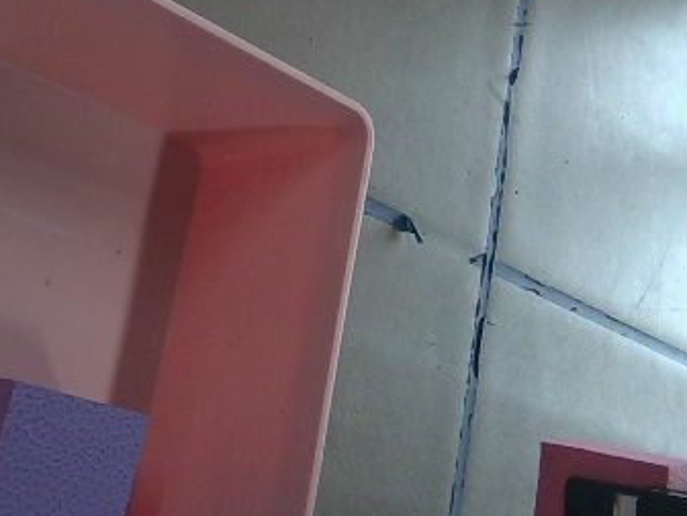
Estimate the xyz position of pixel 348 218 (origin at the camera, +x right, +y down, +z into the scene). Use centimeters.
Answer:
(0.2, -1.7, 39.7)

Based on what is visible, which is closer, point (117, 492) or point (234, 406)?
point (117, 492)

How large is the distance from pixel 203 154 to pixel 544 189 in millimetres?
325

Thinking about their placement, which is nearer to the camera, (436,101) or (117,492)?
(117,492)

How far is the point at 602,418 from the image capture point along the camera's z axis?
75.4 centimetres

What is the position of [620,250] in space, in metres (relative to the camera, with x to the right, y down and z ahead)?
(0.217, -0.007, 0.786)

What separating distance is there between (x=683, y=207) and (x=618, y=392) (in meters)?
0.197

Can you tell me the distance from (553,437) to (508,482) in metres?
0.061

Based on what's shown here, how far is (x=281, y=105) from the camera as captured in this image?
1.300 feet

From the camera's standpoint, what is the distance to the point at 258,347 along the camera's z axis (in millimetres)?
408

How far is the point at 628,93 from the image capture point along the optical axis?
2.641 ft

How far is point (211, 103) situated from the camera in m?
0.405

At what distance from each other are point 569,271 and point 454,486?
0.197 m

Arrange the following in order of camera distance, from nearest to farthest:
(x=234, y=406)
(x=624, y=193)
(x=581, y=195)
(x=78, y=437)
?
(x=78, y=437)
(x=234, y=406)
(x=581, y=195)
(x=624, y=193)

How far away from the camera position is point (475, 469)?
633 millimetres

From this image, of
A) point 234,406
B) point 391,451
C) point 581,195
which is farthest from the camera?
point 581,195

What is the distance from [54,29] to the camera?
0.348 meters

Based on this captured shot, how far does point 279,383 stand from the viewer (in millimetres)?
395

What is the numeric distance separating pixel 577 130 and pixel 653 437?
0.260 meters

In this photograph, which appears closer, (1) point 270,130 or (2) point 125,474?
(2) point 125,474

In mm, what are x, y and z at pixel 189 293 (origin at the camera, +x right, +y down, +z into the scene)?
(-72, 17, 443)

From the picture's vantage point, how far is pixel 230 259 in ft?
1.422
